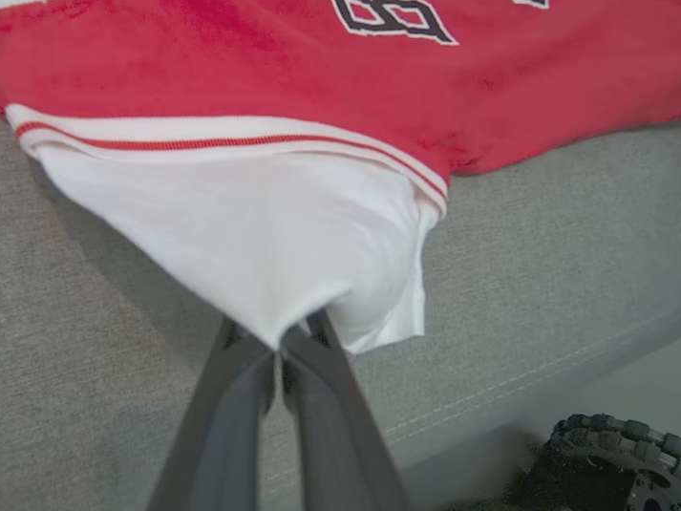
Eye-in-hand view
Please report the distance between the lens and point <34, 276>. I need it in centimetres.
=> Estimated at 14.1 centimetres.
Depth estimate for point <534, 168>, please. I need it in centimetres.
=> Roughly 24.5 centimetres from the viewpoint.
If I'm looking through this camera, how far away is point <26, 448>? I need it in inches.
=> The camera is 5.3 inches from point <26, 448>.
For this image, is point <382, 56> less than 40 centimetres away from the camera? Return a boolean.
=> true
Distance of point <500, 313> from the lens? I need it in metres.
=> The camera is 0.225 metres from point <500, 313>.
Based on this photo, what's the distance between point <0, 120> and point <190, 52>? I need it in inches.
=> Roughly 2.7 inches in a straight line.
